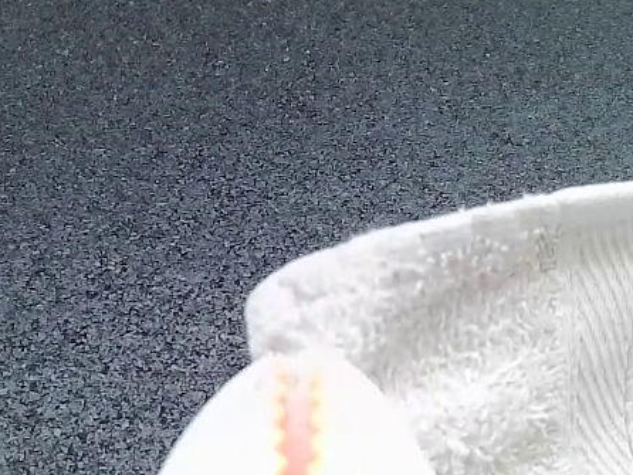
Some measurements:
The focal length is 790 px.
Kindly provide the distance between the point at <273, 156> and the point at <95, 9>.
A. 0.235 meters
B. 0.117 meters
B. 0.117 meters
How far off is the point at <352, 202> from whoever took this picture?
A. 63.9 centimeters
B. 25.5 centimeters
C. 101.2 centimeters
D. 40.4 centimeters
B. 25.5 centimeters
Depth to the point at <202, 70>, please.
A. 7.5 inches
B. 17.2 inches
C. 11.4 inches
C. 11.4 inches
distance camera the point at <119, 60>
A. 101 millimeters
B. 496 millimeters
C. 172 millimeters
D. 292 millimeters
D. 292 millimeters
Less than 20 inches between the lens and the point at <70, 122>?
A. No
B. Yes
B. Yes
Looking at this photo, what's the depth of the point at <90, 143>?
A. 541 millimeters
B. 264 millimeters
B. 264 millimeters
